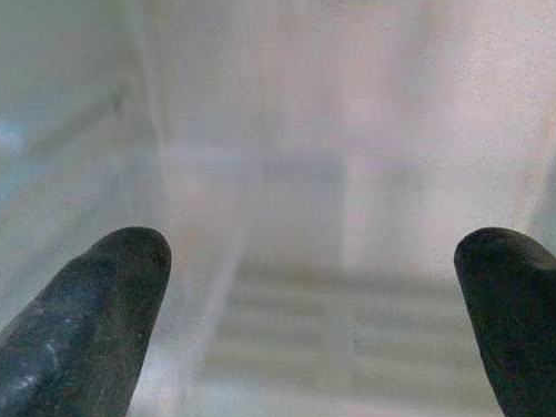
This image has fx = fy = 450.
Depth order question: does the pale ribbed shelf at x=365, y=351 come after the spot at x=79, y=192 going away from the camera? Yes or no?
Yes.
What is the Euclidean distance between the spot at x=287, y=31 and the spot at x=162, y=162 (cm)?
I get 15.7 centimeters.
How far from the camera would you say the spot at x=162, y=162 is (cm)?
Close to 39.4 centimeters.
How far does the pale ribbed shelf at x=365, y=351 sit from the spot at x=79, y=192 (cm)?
The distance is about 25.6 centimeters.
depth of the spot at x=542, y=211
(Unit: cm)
36.2 centimeters or so.
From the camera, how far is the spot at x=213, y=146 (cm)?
38.2 centimeters.
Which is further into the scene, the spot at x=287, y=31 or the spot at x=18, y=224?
The spot at x=287, y=31, I'd say.
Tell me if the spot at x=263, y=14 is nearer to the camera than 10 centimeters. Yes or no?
No.
